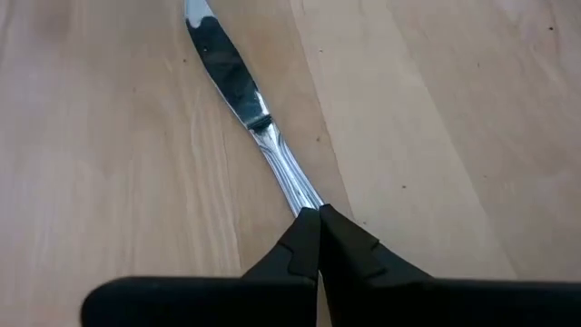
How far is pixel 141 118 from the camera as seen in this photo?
0.407 feet

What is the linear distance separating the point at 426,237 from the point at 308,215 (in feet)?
0.147

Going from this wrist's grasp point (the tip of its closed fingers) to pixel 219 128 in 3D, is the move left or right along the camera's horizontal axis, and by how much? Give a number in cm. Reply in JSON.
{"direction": "left", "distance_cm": 4.1}

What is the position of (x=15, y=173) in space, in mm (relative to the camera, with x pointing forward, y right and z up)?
(118, -112, -3)

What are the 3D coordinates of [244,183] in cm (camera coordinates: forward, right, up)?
(11.4, -1.8, -0.7)

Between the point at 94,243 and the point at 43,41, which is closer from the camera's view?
the point at 94,243

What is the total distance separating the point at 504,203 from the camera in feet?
0.346

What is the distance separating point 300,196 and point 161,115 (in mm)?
69

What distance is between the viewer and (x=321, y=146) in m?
0.117

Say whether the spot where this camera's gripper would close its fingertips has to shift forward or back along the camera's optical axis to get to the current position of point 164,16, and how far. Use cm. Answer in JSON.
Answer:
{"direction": "forward", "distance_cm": 3.3}

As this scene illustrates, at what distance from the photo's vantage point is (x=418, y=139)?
0.377ft

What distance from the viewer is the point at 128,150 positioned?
0.119 metres

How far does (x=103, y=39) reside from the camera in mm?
139

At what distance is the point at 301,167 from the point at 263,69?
4.9 centimetres

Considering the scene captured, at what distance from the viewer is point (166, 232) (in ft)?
0.356

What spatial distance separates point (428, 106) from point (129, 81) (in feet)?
0.425

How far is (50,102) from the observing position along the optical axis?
12.8 cm

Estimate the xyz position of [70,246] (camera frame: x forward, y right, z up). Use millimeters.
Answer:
(108, -83, -31)

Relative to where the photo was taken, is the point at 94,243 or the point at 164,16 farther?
the point at 164,16

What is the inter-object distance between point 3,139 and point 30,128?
0.037ft

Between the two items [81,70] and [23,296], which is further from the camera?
[81,70]

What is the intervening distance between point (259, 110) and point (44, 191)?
0.091 m

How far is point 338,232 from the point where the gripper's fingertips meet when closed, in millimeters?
28

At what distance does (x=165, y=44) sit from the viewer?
0.448 feet

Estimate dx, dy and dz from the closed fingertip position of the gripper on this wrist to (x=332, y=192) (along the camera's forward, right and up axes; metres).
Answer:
(0.001, 0.005, 0.008)
